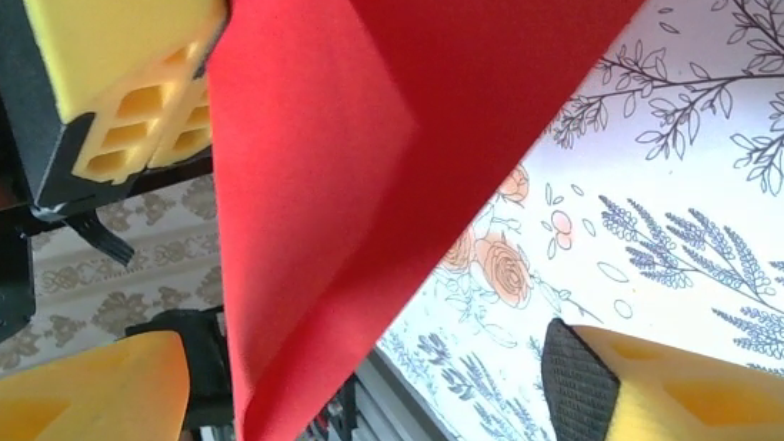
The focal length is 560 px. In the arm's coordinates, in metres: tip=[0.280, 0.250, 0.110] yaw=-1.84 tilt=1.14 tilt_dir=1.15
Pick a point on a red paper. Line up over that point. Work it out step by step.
Red paper: pixel (444, 13)
Going straight down, the gripper lands at: (737, 231)
Offset right in the image: about 0.004 m
Offset up in the image: about 0.055 m
Image right, in the arm's axes = (cos(yaw), sin(yaw)) = (cos(-1.84), sin(-1.84)) = (-0.266, -0.964)
Image up, in the arm's axes = (-sin(yaw), cos(yaw)) = (0.964, -0.266)
Move = offset right * image right + offset up * image up = 0.004 * (-0.266, -0.964) + 0.055 * (0.964, -0.266) = (0.052, -0.018) m
Target = tip + move = (0.280, 0.250) + (0.052, -0.018) = (0.332, 0.232) m
Length of the move = sqrt(0.052^2 + (-0.018)^2) = 0.055 m
Lined up to begin with (within 0.02 m)? 0.055 >= 0.02, so no
